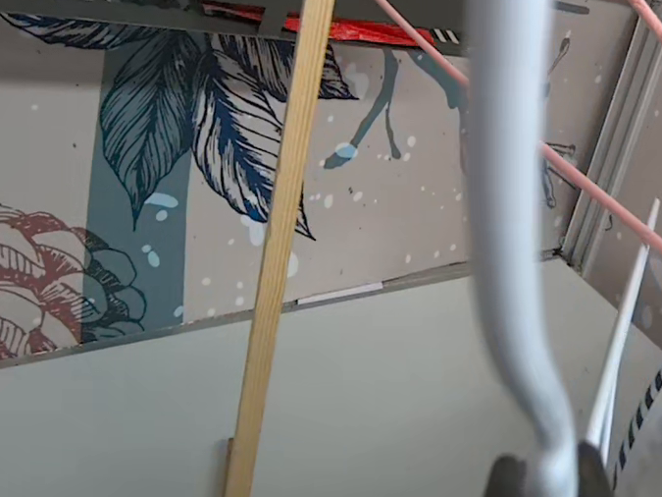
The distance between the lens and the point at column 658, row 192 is 871mm.
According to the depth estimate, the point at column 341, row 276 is 852mm from the camera.
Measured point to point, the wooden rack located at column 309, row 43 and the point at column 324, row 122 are 466mm apart.
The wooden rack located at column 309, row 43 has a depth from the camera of 293mm.
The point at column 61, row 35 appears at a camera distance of 602mm.
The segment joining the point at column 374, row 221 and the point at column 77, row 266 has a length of 310mm.
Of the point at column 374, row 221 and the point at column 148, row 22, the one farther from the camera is the point at column 374, row 221.
